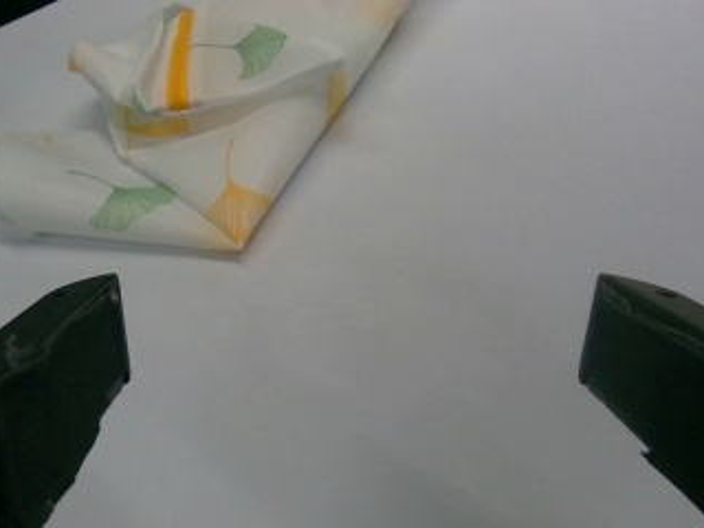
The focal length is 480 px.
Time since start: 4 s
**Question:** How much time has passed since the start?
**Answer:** 4 seconds have passed since the start.

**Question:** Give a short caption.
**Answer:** Leaf-print cloth on a white surface

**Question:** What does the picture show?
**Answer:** A crumpled white cloth with green and yellow leaf prints lies on a plain white surface, with two dark gripper fingers in the foreground.

**Question:** Which is the more distant of the cloth at (210, 144) and the point at (20, 372)?
**Answer:** the cloth at (210, 144)

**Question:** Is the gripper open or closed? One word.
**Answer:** Open

**Question:** The point at (394, 34): how much farther than the point at (102, 82)?
**Answer:** 8.5 centimeters

